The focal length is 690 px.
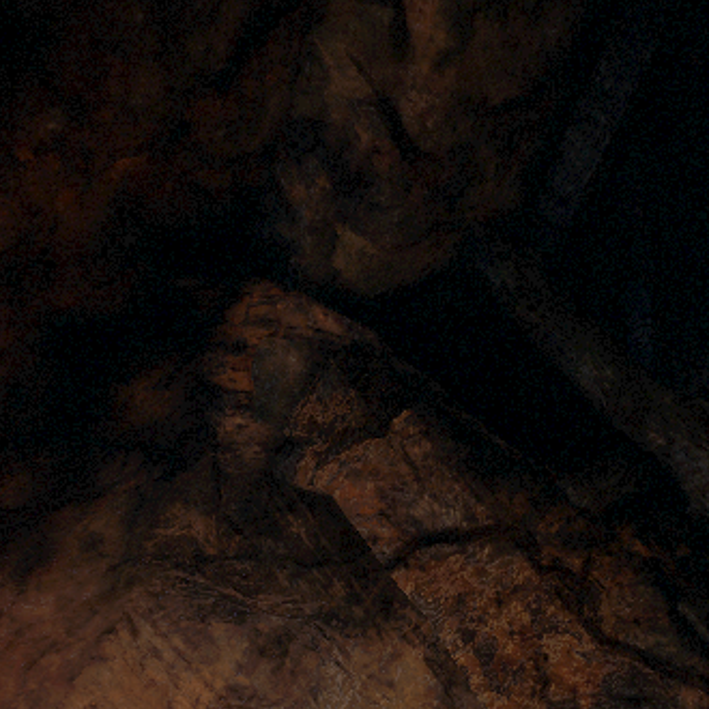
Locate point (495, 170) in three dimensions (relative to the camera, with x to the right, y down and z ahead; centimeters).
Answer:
(74, -93, 354)

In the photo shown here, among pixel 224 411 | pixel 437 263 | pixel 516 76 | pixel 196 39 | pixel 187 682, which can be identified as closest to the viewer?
pixel 196 39

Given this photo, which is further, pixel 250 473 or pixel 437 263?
pixel 250 473

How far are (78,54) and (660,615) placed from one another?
325 cm

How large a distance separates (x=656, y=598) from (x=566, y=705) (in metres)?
0.62

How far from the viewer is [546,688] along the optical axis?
116 inches

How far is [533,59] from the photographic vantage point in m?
3.29

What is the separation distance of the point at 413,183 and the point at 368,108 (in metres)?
0.40

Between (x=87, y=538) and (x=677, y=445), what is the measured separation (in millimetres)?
3869

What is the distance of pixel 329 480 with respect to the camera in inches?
155

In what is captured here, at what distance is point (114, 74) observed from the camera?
289 cm

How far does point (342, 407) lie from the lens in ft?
13.1

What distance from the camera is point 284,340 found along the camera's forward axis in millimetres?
4241

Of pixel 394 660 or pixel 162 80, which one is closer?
pixel 162 80

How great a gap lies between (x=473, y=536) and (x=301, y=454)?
4.39 ft

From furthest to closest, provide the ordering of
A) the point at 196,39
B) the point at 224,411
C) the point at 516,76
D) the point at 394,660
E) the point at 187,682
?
the point at 187,682 → the point at 394,660 → the point at 224,411 → the point at 516,76 → the point at 196,39

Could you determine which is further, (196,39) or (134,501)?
(134,501)

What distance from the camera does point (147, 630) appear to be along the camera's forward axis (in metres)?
5.86

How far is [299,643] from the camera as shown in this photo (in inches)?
222

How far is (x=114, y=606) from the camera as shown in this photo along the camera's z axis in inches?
224

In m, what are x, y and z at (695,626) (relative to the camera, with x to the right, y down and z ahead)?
(1.36, 1.09, 2.57)

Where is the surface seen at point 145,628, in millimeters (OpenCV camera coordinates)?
(-1749, 2331, 5856)

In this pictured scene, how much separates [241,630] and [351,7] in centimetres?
473
